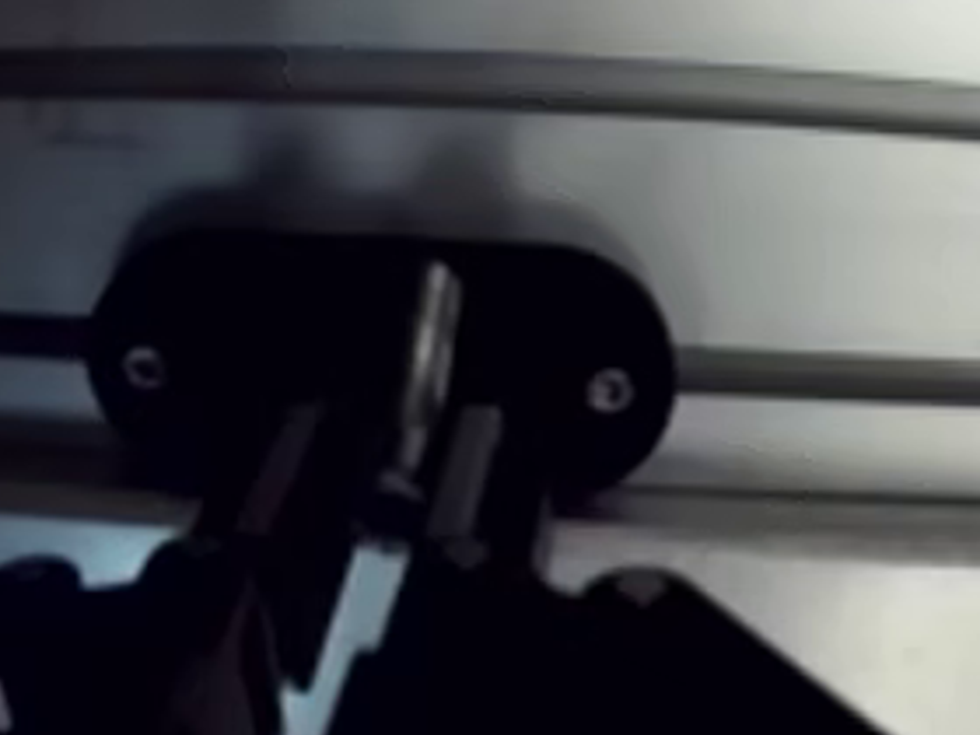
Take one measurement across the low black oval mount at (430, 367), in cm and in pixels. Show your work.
Physical size ≈ 10.4 cm
Endpoints: (85, 358), (673, 374)
Size in pixels = sqrt((673 - 85)^2 + (374 - 358)^2) = 588 px
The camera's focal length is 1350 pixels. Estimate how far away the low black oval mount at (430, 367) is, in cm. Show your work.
Distance = focal length * physical size / size in pixels = 1350 * 10.4 / 588 = 23.9 cm
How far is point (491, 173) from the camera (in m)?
0.223
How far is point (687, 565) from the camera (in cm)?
24.5
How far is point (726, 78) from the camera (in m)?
0.221
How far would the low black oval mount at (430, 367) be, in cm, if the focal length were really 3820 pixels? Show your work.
Distance = focal length * physical size / size in pixels = 3820 * 10.4 / 588 = 67.6 cm
